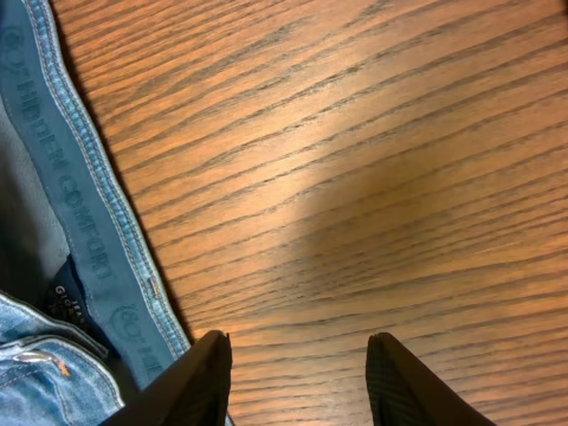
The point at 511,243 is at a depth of 16.3 cm.
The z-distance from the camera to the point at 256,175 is 17.6 cm.
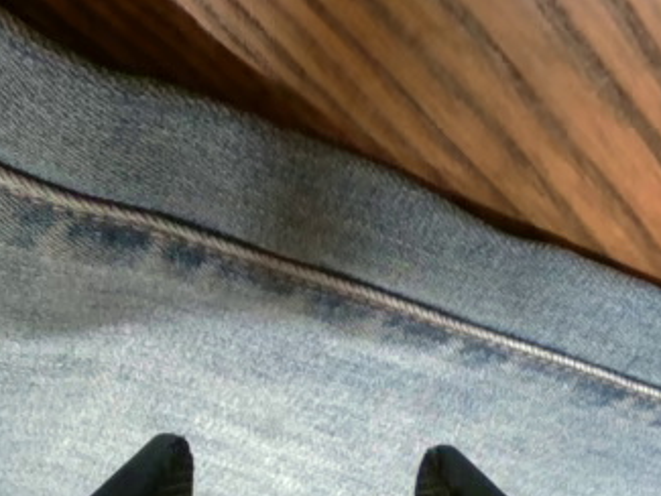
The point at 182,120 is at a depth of 9.4 cm.
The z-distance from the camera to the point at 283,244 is 10.8 cm.
